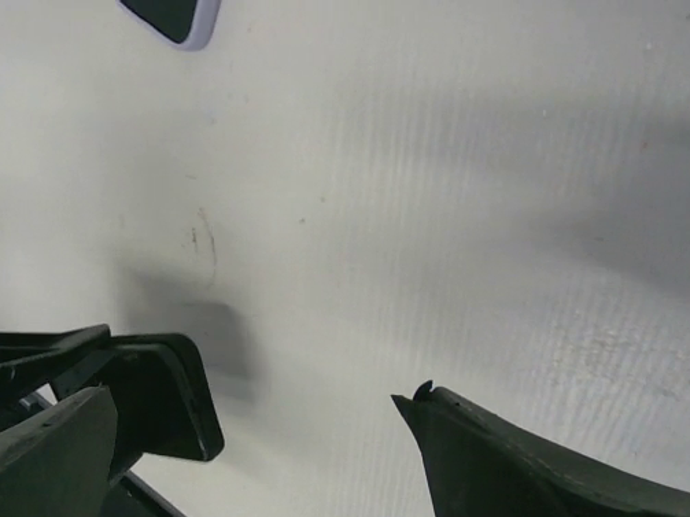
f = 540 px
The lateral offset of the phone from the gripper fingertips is 0.043 meters left.
